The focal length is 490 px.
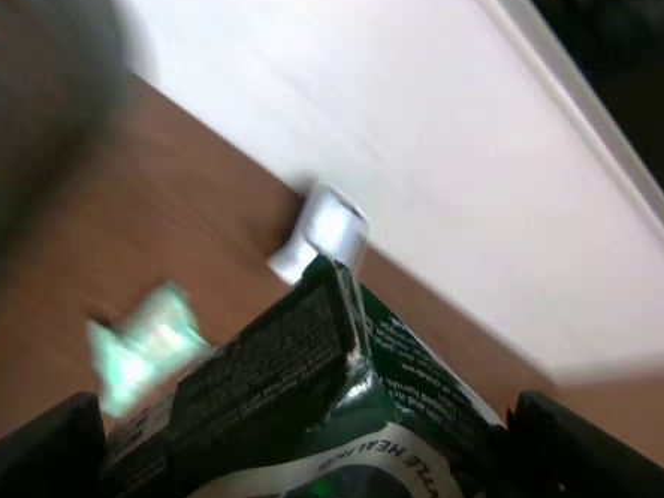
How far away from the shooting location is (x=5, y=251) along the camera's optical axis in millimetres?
420

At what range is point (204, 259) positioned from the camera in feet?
1.882

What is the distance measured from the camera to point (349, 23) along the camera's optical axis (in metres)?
0.487

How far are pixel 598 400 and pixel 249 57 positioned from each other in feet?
3.454

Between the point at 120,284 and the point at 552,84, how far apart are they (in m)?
0.495

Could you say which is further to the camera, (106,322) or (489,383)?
(489,383)

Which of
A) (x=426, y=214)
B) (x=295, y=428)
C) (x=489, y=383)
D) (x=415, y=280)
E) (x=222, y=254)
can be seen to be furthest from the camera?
(x=489, y=383)

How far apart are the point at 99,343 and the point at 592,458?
446mm

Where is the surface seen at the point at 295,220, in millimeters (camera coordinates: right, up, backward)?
(-54, 41, -706)

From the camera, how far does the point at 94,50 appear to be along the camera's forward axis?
54.4cm

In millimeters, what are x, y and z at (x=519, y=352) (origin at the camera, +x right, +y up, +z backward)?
(411, -228, -1099)

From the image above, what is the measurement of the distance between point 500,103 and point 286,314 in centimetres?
52.9

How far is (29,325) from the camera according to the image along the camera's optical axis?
418 millimetres

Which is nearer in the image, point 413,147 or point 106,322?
point 106,322

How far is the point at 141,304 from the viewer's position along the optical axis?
501 mm

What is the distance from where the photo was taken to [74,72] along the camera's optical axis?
0.518 meters

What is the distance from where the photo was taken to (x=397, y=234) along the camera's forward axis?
2.641ft

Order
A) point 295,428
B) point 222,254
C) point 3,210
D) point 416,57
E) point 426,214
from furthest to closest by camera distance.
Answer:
point 426,214 > point 222,254 > point 416,57 > point 3,210 > point 295,428

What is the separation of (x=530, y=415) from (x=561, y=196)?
653mm

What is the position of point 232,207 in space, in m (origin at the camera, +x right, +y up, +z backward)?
(-0.131, 0.055, -0.629)

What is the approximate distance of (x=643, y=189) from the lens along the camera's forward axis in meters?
0.648

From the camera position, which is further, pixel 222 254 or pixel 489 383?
pixel 489 383

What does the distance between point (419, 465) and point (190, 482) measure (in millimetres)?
34
